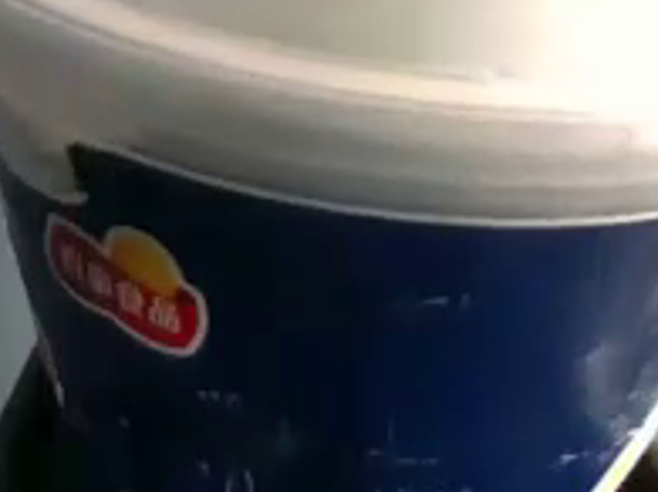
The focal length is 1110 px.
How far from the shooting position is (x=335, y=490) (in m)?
0.07

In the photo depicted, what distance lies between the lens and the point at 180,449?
75 mm

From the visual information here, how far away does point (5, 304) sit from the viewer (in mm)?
315

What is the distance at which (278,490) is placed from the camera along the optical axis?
74mm

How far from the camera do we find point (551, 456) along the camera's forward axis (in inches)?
2.93
